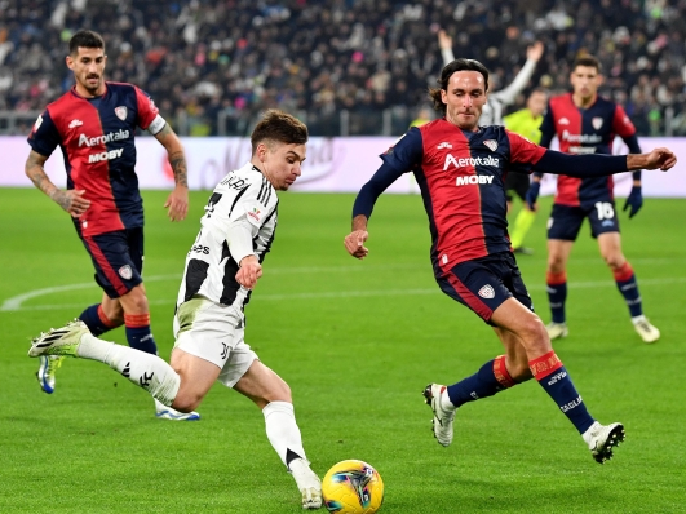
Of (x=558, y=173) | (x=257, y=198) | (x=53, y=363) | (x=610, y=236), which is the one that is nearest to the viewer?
(x=257, y=198)

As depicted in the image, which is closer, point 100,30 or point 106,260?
point 106,260

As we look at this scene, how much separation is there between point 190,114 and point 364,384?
167 ft

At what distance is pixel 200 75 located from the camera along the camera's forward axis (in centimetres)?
7412

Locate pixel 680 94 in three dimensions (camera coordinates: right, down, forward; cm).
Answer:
(768, -369, 5960)

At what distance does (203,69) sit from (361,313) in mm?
50173

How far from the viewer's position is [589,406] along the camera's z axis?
1608cm

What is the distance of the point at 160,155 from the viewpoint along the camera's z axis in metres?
63.5

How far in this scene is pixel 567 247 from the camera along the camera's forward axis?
2175 cm

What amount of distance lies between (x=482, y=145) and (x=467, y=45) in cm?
5204

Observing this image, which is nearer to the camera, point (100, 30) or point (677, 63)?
point (677, 63)

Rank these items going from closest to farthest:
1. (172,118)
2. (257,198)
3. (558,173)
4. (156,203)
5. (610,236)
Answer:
(257,198), (558,173), (610,236), (156,203), (172,118)

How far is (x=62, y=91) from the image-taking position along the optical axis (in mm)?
74186

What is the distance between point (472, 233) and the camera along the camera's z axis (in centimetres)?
1318

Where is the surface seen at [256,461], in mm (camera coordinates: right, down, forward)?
(-431, 1020, 13039)

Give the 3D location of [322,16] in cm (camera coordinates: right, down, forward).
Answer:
(-58, -672, 7300)

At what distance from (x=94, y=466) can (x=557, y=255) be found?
31.3 feet

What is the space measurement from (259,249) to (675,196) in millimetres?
44398

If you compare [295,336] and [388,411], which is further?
[295,336]

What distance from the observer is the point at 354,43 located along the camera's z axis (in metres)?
71.6

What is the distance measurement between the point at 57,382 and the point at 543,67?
45.8m

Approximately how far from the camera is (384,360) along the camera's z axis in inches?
770

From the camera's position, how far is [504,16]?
6688cm
